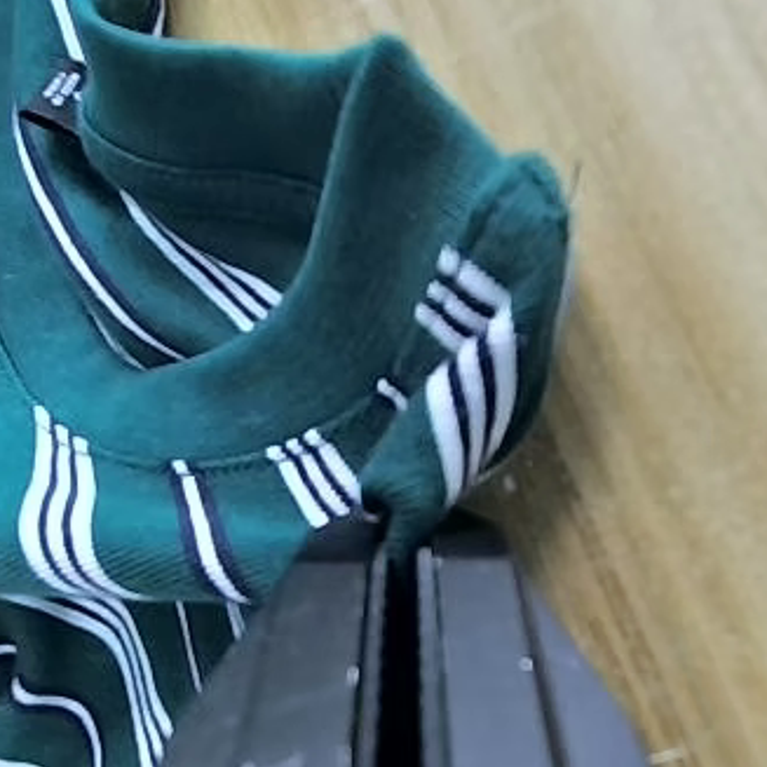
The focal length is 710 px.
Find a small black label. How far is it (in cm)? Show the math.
Location: (50, 109)
Endpoints: (48, 124), (67, 59)
Span in pixels = √((67 - 48)² + (124 - 59)²) = 68 px
True span ≈ 1.2 cm
Distance = focal length × true span / span in pixels = 710 × 1.2 / 68 = 12.5 cm
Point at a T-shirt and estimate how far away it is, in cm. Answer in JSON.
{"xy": [57, 308], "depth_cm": 12.6}
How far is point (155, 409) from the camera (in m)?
0.110
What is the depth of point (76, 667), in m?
0.124
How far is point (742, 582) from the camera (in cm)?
8.6
